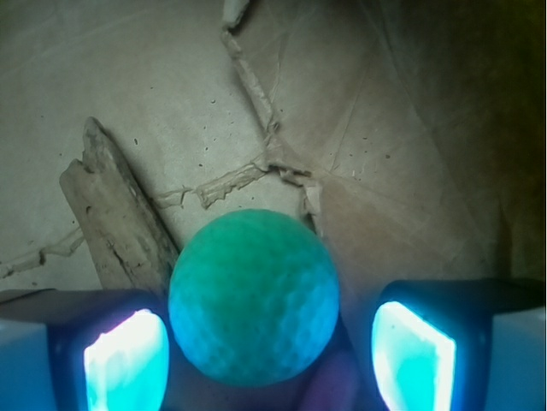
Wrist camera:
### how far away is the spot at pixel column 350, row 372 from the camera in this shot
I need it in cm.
I'd estimate 7.7 cm.

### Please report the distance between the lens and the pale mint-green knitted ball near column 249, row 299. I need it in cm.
It's about 5.3 cm away.

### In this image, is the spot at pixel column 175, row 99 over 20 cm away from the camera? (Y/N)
N

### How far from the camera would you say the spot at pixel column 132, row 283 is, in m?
0.072 m or so.

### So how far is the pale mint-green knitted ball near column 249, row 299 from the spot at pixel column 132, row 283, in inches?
About 1.4 in apart.

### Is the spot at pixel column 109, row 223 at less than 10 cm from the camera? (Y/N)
Y

